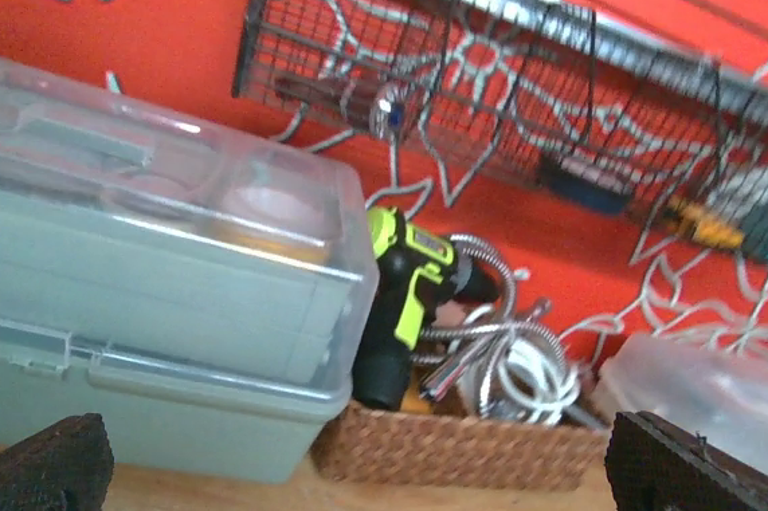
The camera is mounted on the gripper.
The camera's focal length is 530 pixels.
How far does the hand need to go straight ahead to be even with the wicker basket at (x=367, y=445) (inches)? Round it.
about 9 in
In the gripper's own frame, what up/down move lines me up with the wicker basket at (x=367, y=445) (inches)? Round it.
down by 10 in
